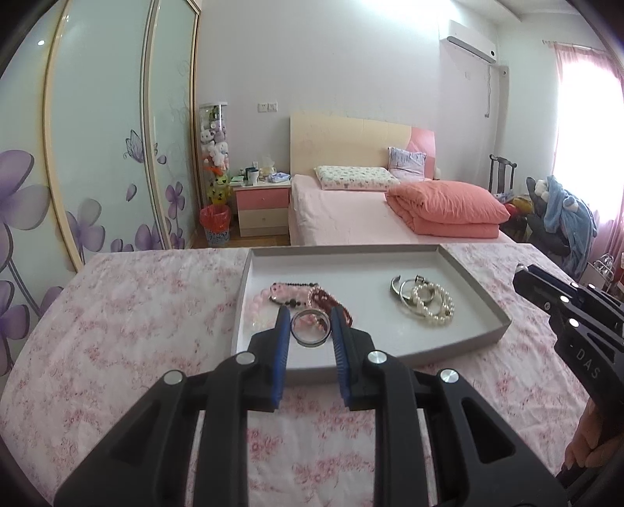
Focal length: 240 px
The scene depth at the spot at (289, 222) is 1.9 metres.
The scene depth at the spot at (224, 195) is 1.9 metres.
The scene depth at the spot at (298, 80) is 1.7 metres.
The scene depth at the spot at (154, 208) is 1.3 metres.
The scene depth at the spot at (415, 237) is 1.2 metres.
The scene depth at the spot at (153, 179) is 1.2 metres.
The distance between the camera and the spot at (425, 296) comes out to 0.3 metres.
